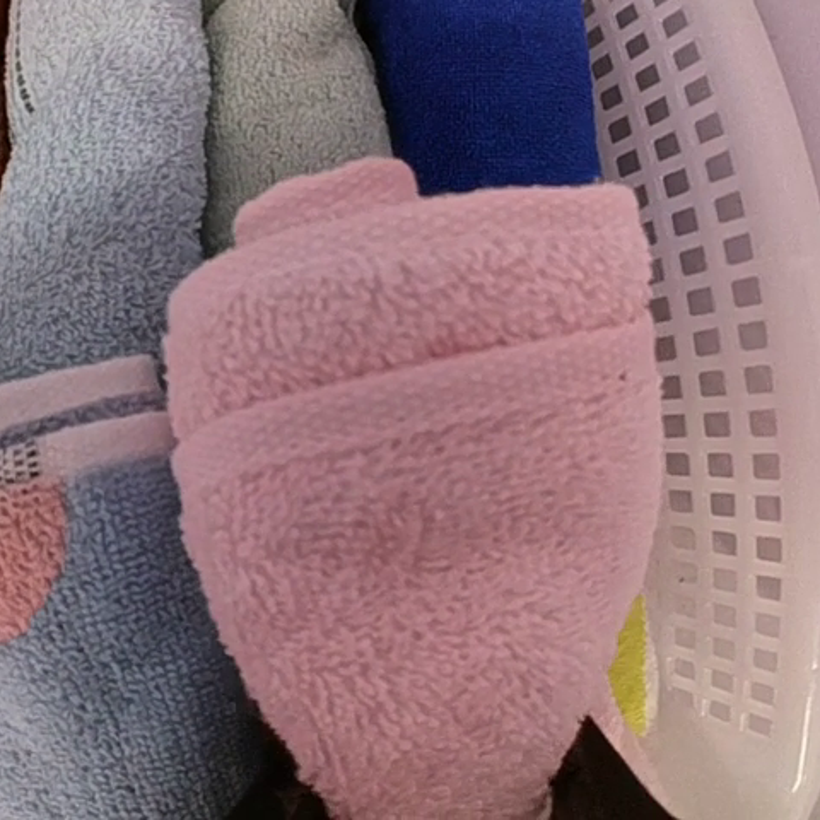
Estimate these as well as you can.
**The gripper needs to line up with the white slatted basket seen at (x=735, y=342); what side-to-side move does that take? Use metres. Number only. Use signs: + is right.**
+0.07

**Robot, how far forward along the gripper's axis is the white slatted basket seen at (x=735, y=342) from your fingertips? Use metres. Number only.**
0.06

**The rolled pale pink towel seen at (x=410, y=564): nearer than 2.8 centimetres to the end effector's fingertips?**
no

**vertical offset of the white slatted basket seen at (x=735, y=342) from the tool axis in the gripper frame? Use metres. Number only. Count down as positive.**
-0.05

